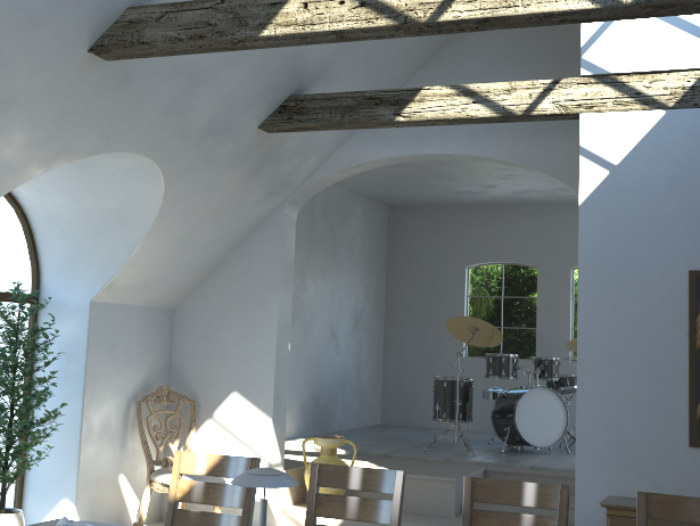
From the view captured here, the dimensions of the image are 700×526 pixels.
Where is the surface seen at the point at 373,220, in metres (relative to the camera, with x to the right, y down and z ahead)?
(0.32, -0.57, 13.30)

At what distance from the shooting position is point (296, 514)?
28.2 feet

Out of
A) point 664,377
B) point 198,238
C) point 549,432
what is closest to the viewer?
point 664,377

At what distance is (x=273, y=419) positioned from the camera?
8.50 meters

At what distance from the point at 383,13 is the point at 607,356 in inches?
105

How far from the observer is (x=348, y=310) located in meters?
12.6

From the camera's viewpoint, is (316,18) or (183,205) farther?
(183,205)

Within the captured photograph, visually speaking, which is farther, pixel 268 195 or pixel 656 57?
pixel 268 195

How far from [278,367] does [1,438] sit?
222cm

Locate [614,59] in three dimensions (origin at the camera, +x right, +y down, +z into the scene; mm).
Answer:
(1688, -1298, 6356)

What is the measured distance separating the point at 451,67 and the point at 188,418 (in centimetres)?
372

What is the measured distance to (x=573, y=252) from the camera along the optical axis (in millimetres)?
12774

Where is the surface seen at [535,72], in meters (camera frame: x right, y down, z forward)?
(1.46, -1.50, 7.86)

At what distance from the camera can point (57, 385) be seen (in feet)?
26.0

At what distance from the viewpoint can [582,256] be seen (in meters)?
6.33

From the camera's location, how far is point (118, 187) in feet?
24.0

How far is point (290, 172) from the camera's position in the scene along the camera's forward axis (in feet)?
27.1

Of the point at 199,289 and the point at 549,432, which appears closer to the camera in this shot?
the point at 199,289

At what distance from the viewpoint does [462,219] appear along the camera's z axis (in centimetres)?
1338

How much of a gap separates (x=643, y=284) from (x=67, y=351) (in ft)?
14.4

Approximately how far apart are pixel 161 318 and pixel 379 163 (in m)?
2.31

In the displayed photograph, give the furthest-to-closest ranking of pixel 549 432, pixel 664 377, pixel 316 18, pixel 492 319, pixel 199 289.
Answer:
pixel 492 319, pixel 549 432, pixel 199 289, pixel 664 377, pixel 316 18

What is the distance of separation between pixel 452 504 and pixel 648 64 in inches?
162
